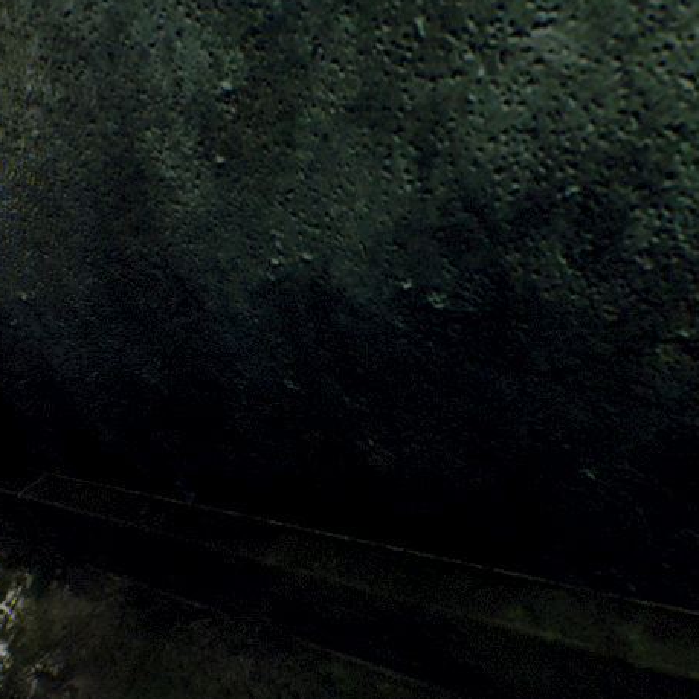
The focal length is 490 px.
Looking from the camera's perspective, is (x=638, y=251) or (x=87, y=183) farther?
(x=87, y=183)

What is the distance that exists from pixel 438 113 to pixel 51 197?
27.8 inches

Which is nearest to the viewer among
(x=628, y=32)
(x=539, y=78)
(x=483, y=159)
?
(x=628, y=32)

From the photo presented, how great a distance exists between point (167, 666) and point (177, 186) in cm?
103

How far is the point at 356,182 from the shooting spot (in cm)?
65

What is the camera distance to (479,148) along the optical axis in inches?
22.6

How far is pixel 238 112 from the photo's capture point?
2.20ft

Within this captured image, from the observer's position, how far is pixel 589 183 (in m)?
0.55

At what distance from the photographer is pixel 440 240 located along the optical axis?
2.08 ft

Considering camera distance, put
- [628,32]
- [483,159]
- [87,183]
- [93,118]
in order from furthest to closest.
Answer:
1. [87,183]
2. [93,118]
3. [483,159]
4. [628,32]

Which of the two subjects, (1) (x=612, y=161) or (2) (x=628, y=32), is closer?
(2) (x=628, y=32)

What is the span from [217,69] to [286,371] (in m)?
0.44

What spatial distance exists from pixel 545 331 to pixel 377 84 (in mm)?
349

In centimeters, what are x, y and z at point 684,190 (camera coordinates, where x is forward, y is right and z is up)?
(52, 32, 15)

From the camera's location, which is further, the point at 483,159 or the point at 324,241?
the point at 324,241

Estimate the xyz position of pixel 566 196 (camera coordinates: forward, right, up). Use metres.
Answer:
(0.56, 0.23, 0.16)

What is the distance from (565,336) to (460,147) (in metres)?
0.26

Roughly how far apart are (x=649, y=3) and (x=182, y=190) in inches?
23.2

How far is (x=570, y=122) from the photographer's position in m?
0.53

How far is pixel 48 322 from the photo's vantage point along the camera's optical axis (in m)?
1.07

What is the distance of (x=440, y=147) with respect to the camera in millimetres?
590

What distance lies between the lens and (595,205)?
0.55 m

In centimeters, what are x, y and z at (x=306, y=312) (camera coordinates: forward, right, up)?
(76, -7, 5)
